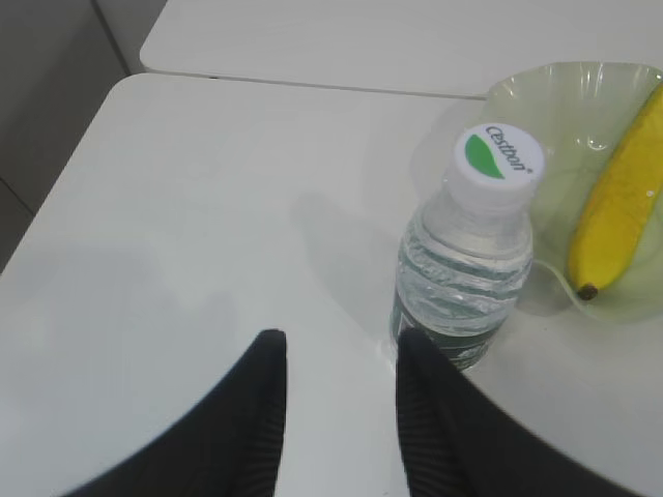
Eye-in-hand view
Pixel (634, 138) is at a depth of 37.0 cm.
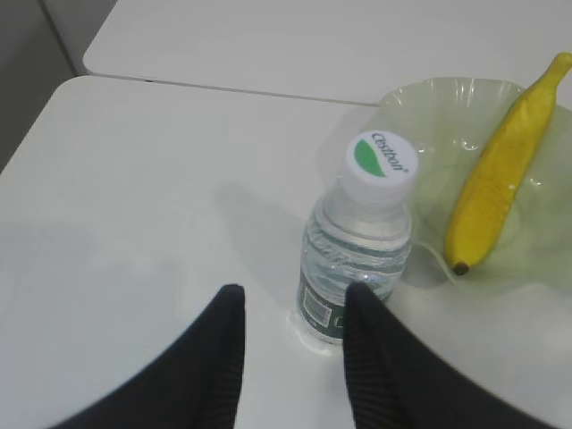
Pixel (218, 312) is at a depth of 9.8 cm.
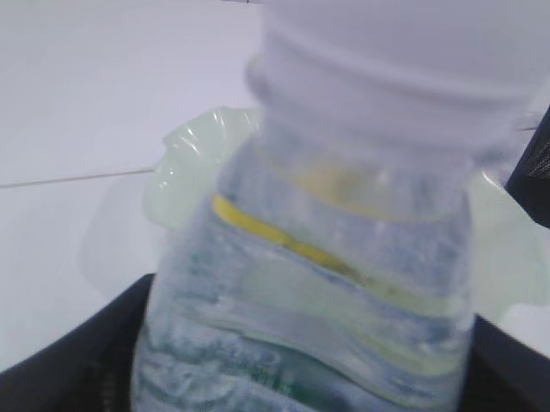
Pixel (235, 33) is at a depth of 68.1 cm.
